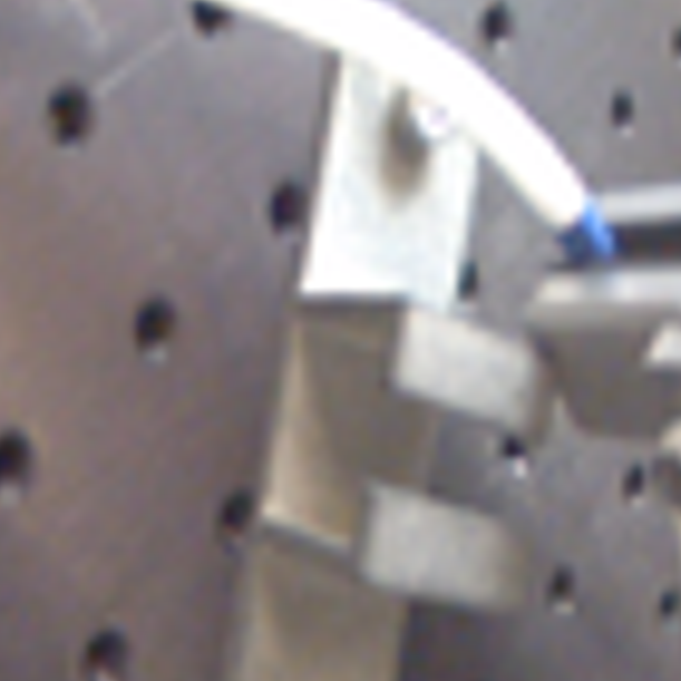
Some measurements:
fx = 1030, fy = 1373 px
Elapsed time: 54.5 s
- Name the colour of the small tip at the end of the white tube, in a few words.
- Bright blue
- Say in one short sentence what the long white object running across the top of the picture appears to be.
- It appears to be a white cable or tube.
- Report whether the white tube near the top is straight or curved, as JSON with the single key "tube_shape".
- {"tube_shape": "curved"}
- nearer the camera? the surface at [442, 462] or the surface at [131, 598]
Reply in plain English.
- Comparing the surface at [442, 462] with the surface at [131, 598], the nearer to the camera is the surface at [131, 598].
- Please compute the straight-line distance between the surface at [355, 452] and the spot seen at [364, 413]. Reply in plain English.
- Going straight from the surface at [355, 452] to the spot seen at [364, 413] covers 0.5 cm.
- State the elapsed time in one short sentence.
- The elapsed time is 54.5 s.
